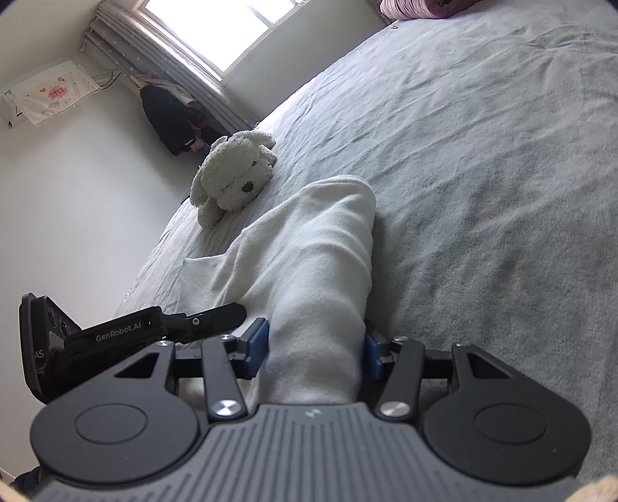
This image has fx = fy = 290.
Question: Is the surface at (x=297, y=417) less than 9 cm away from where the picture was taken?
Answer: yes

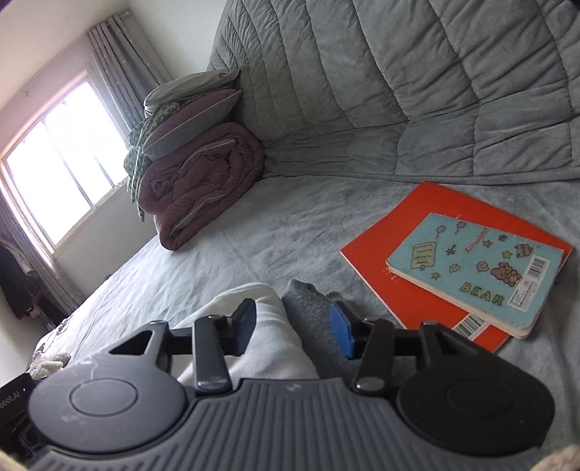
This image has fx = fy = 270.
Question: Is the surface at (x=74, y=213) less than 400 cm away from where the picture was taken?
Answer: yes

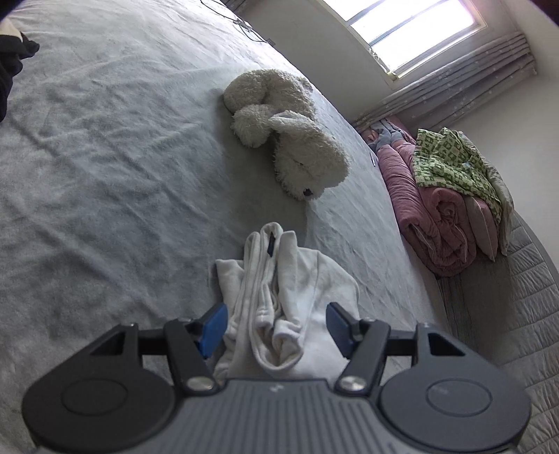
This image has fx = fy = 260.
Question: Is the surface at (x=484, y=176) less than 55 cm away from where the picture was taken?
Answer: no

